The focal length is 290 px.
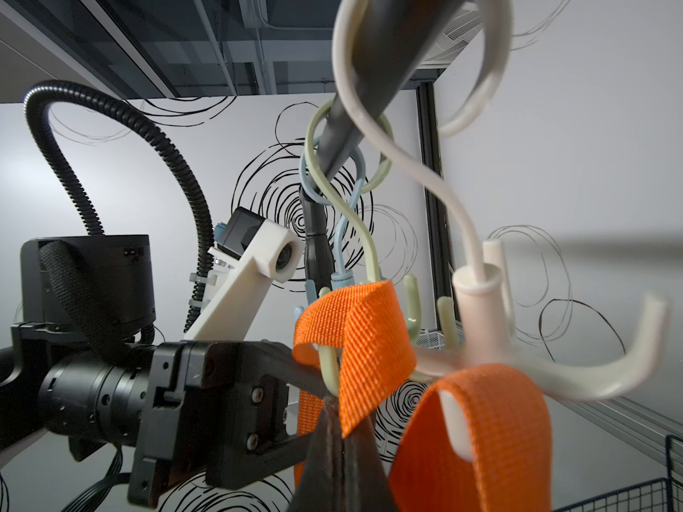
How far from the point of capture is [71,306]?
0.534 ft

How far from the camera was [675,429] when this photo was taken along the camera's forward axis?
0.287 meters

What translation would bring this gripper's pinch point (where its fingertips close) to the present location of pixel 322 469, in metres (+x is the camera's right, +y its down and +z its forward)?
(-0.005, -0.004, -0.029)

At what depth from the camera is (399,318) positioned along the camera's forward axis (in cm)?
9.6

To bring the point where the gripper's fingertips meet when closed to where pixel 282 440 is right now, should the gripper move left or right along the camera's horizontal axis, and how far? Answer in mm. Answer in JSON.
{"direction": "left", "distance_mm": 34}

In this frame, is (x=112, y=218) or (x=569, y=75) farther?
(x=112, y=218)

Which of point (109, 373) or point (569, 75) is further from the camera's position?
point (569, 75)

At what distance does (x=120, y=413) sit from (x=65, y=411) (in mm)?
42

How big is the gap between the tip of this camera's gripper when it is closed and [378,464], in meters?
0.029

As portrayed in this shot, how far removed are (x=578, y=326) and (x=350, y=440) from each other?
452 mm

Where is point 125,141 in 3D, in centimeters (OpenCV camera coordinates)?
(-43.4, -21.6, 57.5)

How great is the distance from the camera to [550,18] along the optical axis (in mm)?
361

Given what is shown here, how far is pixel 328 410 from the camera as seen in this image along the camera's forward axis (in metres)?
0.087

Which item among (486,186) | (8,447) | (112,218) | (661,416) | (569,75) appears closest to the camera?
(8,447)

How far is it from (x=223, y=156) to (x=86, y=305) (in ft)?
1.657

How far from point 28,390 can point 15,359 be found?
0.065ft

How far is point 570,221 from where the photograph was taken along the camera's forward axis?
14.85 inches

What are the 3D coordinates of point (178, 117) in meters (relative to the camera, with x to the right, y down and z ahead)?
(-0.336, -0.267, 0.589)

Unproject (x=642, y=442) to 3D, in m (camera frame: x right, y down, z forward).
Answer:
(0.314, 0.181, 0.296)

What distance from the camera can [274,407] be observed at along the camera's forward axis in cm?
16.6

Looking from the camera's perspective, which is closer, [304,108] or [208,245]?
[208,245]

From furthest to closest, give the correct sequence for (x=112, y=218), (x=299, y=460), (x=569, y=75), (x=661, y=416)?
1. (x=112, y=218)
2. (x=569, y=75)
3. (x=661, y=416)
4. (x=299, y=460)

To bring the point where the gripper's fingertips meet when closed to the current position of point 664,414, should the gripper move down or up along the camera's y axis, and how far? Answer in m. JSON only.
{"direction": "down", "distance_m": 0.108}

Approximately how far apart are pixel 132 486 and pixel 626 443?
50.4 cm

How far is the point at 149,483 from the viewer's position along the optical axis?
0.399 ft

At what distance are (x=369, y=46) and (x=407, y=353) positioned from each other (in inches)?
3.29

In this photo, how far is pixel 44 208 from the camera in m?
0.555
